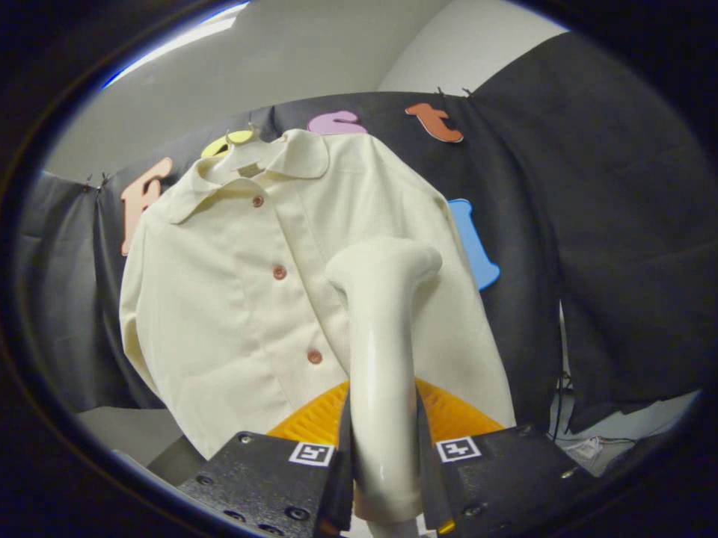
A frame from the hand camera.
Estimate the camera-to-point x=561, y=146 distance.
Close to 54.2 cm.
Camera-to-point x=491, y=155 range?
I'd say 74.2 cm.
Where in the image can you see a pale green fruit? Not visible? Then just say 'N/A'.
N/A
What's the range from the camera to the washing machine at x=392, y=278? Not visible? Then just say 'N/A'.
N/A
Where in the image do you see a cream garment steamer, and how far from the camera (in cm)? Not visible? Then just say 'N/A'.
x=380, y=359, 11.7 cm
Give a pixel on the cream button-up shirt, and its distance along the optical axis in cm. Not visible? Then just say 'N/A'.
x=238, y=300, 22.3 cm
